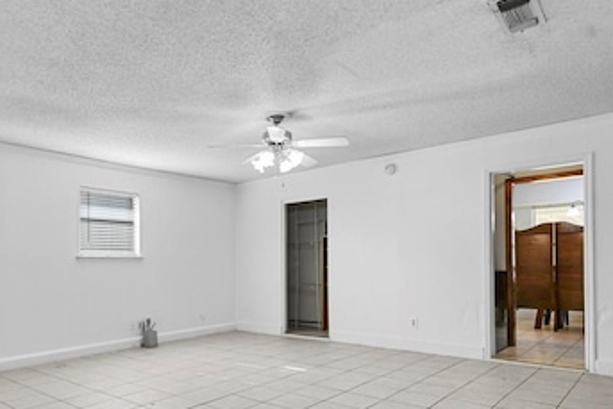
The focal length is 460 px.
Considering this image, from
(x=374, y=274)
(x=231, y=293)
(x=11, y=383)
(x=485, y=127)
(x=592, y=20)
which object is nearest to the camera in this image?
(x=592, y=20)

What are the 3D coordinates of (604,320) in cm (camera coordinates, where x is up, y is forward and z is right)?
(-117, 492, 280)

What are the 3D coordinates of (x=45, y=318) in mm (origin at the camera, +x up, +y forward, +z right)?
(-1337, 4833, -3077)

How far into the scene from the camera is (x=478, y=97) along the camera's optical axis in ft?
14.5

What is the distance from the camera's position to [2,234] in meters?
4.57

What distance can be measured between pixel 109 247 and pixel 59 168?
4.05ft

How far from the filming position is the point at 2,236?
15.0 feet

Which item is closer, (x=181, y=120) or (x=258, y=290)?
(x=181, y=120)

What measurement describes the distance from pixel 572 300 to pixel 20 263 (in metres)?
7.61

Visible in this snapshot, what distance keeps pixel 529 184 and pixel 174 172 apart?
7800mm

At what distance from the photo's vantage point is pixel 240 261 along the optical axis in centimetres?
770

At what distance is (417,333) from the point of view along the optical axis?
5.93 metres

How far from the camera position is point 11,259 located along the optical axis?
460 cm

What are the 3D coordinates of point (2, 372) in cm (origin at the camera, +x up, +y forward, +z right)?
(-180, 426, -327)

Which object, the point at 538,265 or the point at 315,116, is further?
the point at 538,265

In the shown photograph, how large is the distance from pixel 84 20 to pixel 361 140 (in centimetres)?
355

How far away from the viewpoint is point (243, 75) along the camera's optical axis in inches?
136

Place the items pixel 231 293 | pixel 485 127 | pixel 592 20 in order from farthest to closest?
pixel 231 293, pixel 485 127, pixel 592 20

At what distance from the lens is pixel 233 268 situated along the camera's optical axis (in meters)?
7.71

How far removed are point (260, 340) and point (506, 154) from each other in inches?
154

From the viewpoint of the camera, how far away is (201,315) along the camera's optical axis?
6.96 meters

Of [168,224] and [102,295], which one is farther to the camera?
[168,224]

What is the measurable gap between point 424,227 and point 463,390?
2.28 meters
